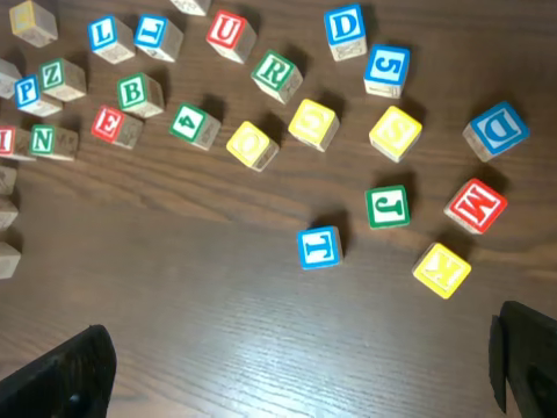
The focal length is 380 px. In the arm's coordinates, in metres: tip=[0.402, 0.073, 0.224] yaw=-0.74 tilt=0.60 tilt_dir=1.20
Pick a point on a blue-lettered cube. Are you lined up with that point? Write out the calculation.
Blue-lettered cube: pixel (496, 131)
Spot straight below the gripper: (359, 281)
Offset right in the image ≈ 0.103 m
Offset up in the image ≈ 0.111 m
Image right, in the arm's axes = (cos(yaw), sin(yaw)) = (cos(-0.74), sin(-0.74)) = (0.738, -0.674)
Image up, in the arm's axes = (-sin(yaw), cos(yaw)) = (0.674, 0.738)
Move = offset right × image right + offset up × image up = 0.103 × (0.738, -0.674) + 0.111 × (0.674, 0.738) = (0.151, 0.012) m
New position = tip + move = (0.402, 0.073) + (0.151, 0.012) = (0.553, 0.085) m
Distance to move = √(0.151² + 0.012²) = 0.151 m
Lined up (within 0.02 m)? 0.151 ≥ 0.02, so no
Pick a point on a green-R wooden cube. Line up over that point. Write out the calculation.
Green-R wooden cube: pixel (196, 127)
Spot straight below the gripper: (359, 281)
Offset right in the image ≈ -0.137 m
Offset up in the image ≈ 0.134 m
Image right, in the arm's axes = (cos(yaw), sin(yaw)) = (cos(-0.74), sin(-0.74)) = (0.738, -0.674)
Image up, in the arm's axes = (-sin(yaw), cos(yaw)) = (0.674, 0.738)
Move = offset right × image right + offset up × image up = -0.137 × (0.738, -0.674) + 0.134 × (0.674, 0.738) = (-0.011, 0.191) m
New position = tip + move = (0.402, 0.073) + (-0.011, 0.191) = (0.391, 0.264) m
Distance to move = √((-0.011)² + 0.191²) = 0.191 m
Lined up before moving (within 0.02 m)? 0.191 ≥ 0.02, so no
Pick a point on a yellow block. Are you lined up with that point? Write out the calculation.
Yellow block: pixel (397, 129)
Spot straight below the gripper: (359, 281)
Offset right in the image ≈ 0.034 m
Offset up in the image ≈ 0.118 m
Image right, in the arm's axes = (cos(yaw), sin(yaw)) = (cos(-0.74), sin(-0.74)) = (0.738, -0.674)
Image up, in the arm's axes = (-sin(yaw), cos(yaw)) = (0.674, 0.738)
Move = offset right × image right + offset up × image up = 0.034 × (0.738, -0.674) + 0.118 × (0.674, 0.738) = (0.105, 0.064) m
New position = tip + move = (0.402, 0.073) + (0.105, 0.064) = (0.507, 0.137) m
Distance to move = √(0.105² + 0.064²) = 0.123 m
Lined up (within 0.02 m)? 0.123 ≥ 0.02, so no
